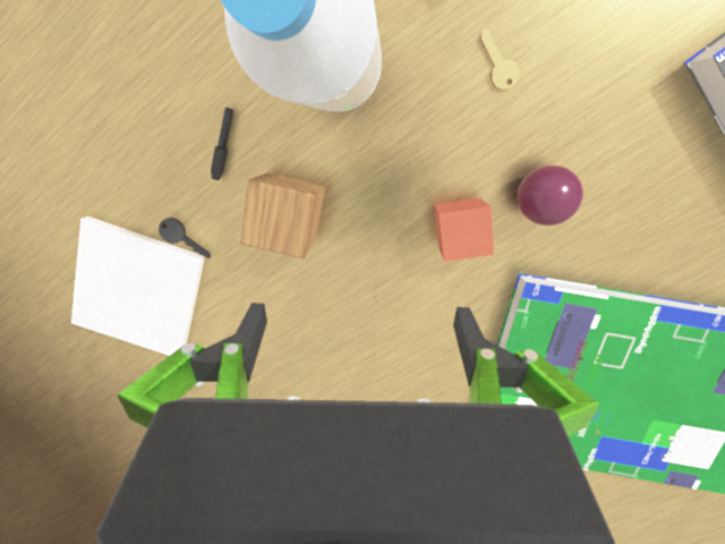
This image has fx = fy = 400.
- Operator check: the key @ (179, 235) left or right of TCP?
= left
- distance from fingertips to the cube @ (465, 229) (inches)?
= 5.8
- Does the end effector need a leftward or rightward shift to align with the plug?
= left
